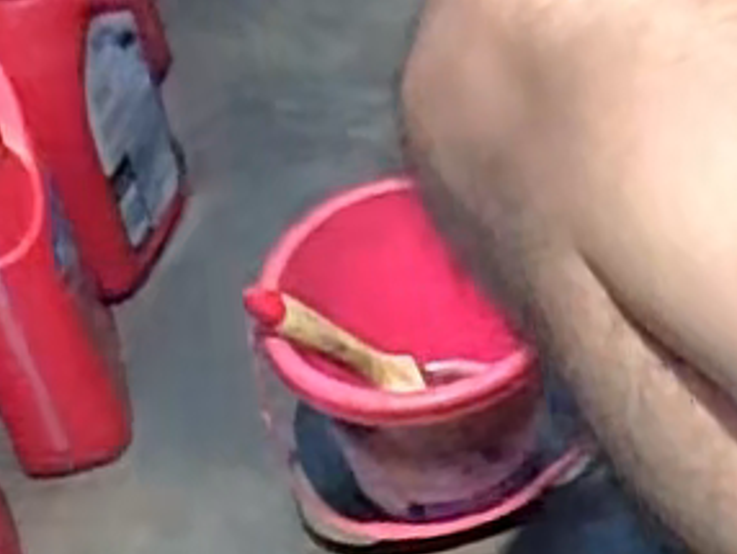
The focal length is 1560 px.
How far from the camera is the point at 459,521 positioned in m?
0.803

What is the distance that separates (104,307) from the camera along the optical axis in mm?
985

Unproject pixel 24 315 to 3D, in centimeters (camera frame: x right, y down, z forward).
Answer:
(-16.7, 1.9, 79.3)

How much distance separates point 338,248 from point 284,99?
1.277 ft

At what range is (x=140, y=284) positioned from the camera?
1.008 metres

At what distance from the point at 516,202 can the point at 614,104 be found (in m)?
0.047

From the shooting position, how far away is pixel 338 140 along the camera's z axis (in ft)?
3.713

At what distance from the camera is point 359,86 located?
1.191 m

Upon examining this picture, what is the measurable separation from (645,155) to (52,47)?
534 millimetres

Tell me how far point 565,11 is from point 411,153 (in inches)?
2.47

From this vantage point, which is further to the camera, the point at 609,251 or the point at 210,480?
the point at 210,480

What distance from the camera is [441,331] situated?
85.7cm

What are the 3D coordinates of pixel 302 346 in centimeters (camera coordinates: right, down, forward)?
(-3.0, 3.3, 74.7)

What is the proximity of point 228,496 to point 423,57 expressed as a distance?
0.483 meters

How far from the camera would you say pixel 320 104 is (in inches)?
45.77

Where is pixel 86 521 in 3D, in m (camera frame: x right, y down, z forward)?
(-0.146, 0.128, 0.845)

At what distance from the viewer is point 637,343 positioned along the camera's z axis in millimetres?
416

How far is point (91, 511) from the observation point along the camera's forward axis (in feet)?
2.784

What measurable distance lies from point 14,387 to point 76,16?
200 millimetres

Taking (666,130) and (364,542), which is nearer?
(666,130)
